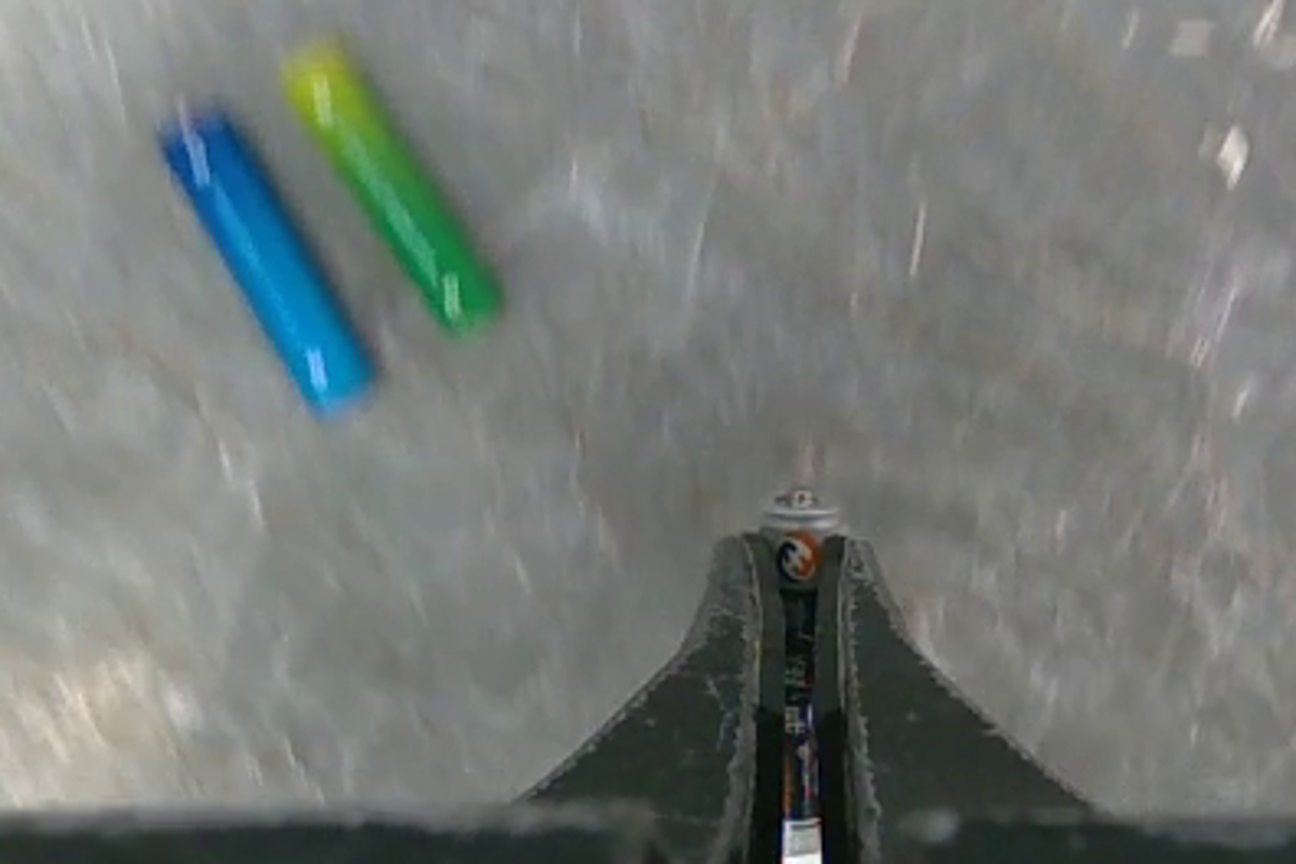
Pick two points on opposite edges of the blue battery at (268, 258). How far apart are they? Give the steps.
True span ≈ 4.2 cm
Edges: (188, 119), (350, 399)
Span in pixels = √((350 - 188)² + (399 - 119)²) = 323 px
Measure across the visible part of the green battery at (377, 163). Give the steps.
True span ≈ 4.4 cm
Edges: (300, 50), (486, 323)
Span in pixels = √((486 - 300)² + (323 - 50)²) = 330 px
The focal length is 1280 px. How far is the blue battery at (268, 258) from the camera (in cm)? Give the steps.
Depth = focal length × true span / span in pixels = 1280 × 4.2 / 323 = 16.6 cm
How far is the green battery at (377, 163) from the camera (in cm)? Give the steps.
Depth = focal length × true span / span in pixels = 1280 × 4.4 / 330 = 17.1 cm
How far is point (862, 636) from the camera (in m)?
0.11
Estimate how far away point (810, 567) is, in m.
0.13
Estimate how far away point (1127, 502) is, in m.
0.24
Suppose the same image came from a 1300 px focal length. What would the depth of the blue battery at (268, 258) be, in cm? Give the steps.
Depth = focal length × true span / span in pixels = 1300 × 4.2 / 323 = 16.9 cm
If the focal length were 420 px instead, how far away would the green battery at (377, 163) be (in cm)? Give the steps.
Depth = focal length × true span / span in pixels = 420 × 4.4 / 330 = 5.6 cm
